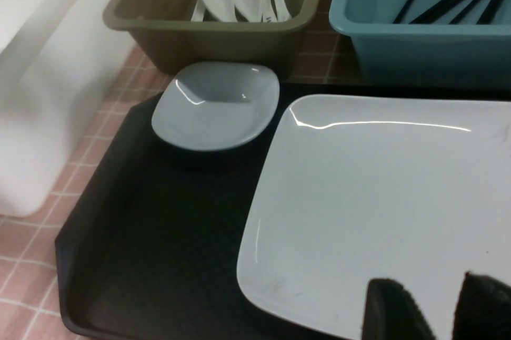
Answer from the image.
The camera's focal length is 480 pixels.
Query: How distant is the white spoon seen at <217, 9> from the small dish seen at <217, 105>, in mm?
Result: 155 millimetres or so.
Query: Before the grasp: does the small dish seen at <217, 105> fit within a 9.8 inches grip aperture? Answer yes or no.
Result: Yes
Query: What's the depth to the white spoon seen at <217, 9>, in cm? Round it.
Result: Looks like 61 centimetres.
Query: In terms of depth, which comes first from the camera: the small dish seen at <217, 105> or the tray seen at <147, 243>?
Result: The closer one is the tray.
